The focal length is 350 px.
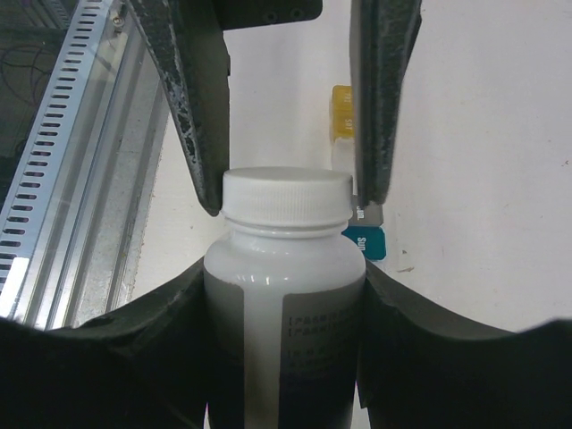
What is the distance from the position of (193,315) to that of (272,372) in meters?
0.027

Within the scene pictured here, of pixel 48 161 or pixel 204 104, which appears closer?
pixel 204 104

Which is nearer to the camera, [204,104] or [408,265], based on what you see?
[204,104]

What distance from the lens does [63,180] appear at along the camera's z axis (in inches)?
12.52

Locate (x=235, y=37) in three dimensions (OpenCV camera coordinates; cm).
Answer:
(-5.7, -19.9, 38.2)

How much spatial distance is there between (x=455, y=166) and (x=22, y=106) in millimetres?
436

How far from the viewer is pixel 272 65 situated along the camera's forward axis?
14.63 inches

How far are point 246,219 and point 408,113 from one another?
31.8cm

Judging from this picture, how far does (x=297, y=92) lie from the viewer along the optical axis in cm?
36.2

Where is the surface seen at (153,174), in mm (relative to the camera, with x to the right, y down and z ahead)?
(-125, -39, 323)

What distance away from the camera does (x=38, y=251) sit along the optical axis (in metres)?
0.295

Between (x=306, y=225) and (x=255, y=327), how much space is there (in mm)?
31

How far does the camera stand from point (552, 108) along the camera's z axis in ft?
1.231

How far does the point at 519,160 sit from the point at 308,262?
0.352 metres

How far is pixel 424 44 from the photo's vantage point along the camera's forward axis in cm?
39.5

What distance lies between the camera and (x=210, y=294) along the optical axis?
104 mm

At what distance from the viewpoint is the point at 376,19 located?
80mm

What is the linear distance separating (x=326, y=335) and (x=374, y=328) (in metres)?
0.014

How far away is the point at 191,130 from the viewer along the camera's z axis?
9.4cm

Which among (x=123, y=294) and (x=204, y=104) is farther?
(x=123, y=294)

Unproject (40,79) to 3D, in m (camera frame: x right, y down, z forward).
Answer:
(-0.255, -0.142, 0.356)

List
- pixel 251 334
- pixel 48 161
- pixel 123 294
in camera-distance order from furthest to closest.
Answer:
pixel 48 161 > pixel 123 294 > pixel 251 334

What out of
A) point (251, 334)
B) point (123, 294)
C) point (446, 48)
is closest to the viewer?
point (251, 334)
